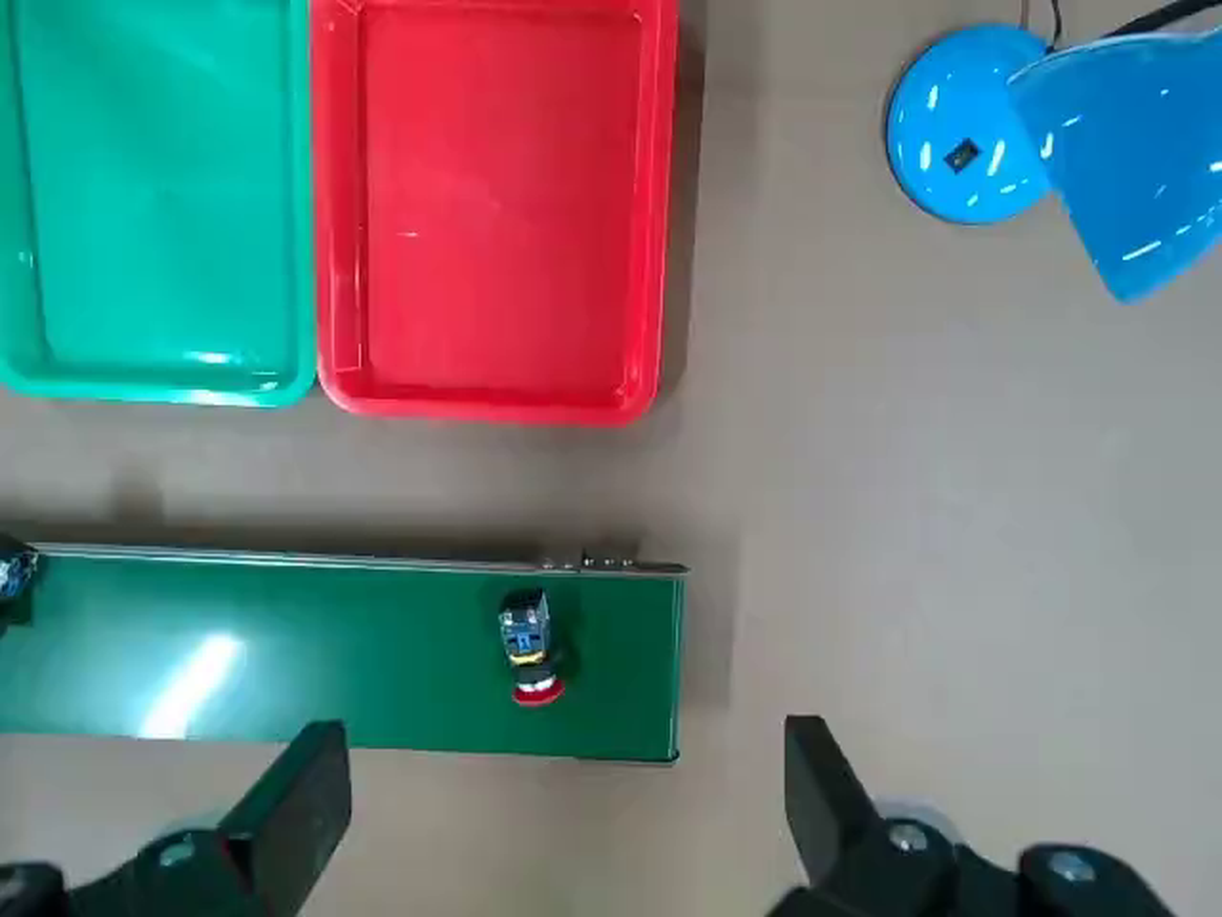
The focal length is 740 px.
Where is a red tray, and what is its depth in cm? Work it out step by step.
Pixel: (493, 132)
Edge pixels: (317, 212), (665, 212)
Span in the image = 665 - 317 = 348 px
Real span ≈ 26.0 cm
Distance = focal length · real span / span in the image = 740 · 26.0 / 348 = 55.3 cm
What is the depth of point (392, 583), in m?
0.559
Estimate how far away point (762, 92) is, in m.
0.556
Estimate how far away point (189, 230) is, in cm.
58.1
